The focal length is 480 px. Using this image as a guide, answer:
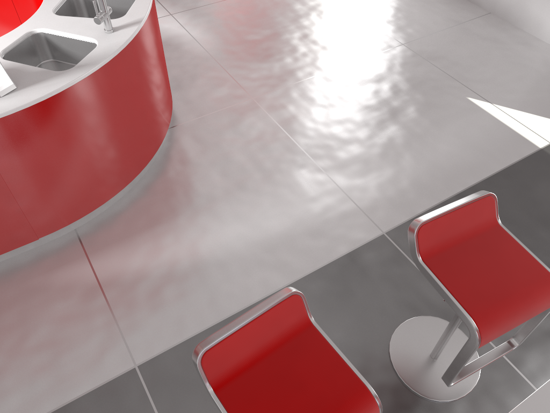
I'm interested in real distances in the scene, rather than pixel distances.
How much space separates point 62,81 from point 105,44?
0.34 meters

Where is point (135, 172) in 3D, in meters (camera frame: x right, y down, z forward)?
(-0.84, -0.20, 2.86)

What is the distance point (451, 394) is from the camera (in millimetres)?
2130

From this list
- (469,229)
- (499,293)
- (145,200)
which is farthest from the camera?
(145,200)

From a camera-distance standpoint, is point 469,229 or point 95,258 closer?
point 469,229

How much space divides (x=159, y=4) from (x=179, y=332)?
342cm

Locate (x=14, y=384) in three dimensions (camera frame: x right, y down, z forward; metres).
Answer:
(-1.17, 0.80, 2.15)

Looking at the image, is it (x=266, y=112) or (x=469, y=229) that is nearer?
(x=469, y=229)

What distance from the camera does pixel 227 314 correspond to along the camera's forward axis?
239cm

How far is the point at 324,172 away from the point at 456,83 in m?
1.50

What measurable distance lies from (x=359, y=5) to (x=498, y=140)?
2090mm

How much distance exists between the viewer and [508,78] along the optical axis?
12.4 ft

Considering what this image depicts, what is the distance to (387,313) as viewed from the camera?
2405 millimetres

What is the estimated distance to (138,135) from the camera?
2765 mm

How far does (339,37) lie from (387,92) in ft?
2.79

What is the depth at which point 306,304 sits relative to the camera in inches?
60.5

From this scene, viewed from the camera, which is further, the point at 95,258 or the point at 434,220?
the point at 95,258

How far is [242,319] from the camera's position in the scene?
1437 millimetres

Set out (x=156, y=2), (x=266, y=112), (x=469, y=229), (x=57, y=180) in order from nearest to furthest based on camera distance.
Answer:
1. (x=469, y=229)
2. (x=57, y=180)
3. (x=266, y=112)
4. (x=156, y=2)

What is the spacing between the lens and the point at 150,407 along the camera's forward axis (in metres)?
2.09

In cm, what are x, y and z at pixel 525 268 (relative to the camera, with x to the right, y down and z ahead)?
(90, 22, 170)

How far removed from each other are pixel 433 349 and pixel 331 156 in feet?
4.69

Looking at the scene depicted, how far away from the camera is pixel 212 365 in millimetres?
1396
